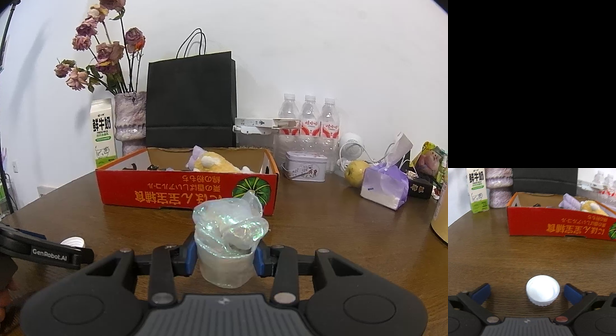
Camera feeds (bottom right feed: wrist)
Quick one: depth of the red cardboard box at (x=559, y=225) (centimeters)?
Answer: I'd estimate 25.4 centimeters.
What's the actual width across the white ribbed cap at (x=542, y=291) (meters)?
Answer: roughly 0.042 meters
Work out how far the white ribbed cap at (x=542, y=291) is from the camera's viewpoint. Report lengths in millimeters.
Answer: Around 138 millimeters.
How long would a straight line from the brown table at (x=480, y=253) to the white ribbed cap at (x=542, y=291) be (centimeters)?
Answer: Roughly 15.1 centimeters in a straight line.
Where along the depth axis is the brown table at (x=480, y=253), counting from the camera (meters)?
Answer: It's 0.225 meters away.
